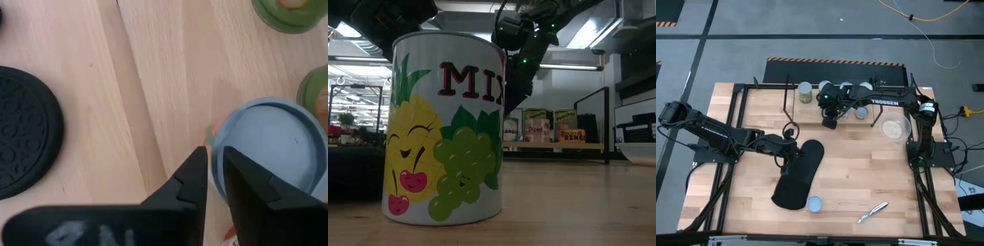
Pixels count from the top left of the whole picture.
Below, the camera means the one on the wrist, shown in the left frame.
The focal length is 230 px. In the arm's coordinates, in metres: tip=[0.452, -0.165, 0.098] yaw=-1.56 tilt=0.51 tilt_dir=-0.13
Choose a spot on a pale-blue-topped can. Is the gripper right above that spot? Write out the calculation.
Pale-blue-topped can: at (270, 146)
Spot straight below the gripper: (198, 157)
Gap right in the picture ≈ 0.030 m
Gap up in the picture ≈ 0.008 m
Picture right, in the arm's axes = (cos(yaw), sin(yaw)) = (cos(-1.56), sin(-1.56)) = (0.011, -1.000)
Picture up, in the arm's axes = (-sin(yaw), cos(yaw)) = (1.000, 0.011)
Move = gap right × picture right + gap up × picture up = 0.030 × (0.011, -1.000) + 0.008 × (1.000, 0.011) = (0.008, -0.030) m
Target = tip + move = (0.452, -0.165) + (0.008, -0.030) = (0.460, -0.195) m
Length of the move = √(0.008² + (-0.030)²) = 0.031 m
Lined up (within 0.02 m)? 0.031 ≥ 0.02, so no
